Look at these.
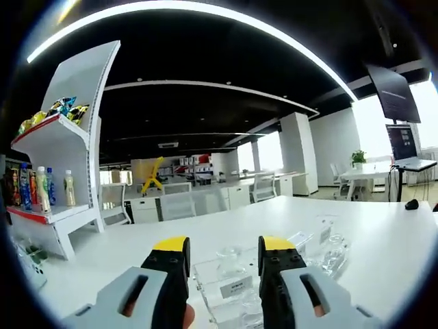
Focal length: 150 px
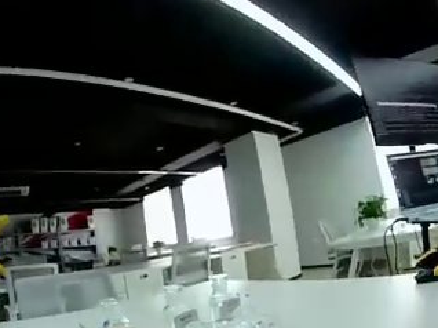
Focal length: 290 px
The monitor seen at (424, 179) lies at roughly 0.9 m from the camera.
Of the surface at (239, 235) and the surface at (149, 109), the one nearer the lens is the surface at (149, 109).
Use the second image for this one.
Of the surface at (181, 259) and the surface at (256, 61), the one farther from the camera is the surface at (256, 61).
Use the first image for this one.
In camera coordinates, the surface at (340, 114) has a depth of 3.4 m.
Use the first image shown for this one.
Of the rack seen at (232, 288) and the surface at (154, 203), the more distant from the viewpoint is the surface at (154, 203).
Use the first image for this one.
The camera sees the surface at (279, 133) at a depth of 4.9 m.
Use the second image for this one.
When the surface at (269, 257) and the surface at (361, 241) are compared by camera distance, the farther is the surface at (269, 257).
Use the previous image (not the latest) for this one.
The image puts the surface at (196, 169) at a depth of 4.7 m.
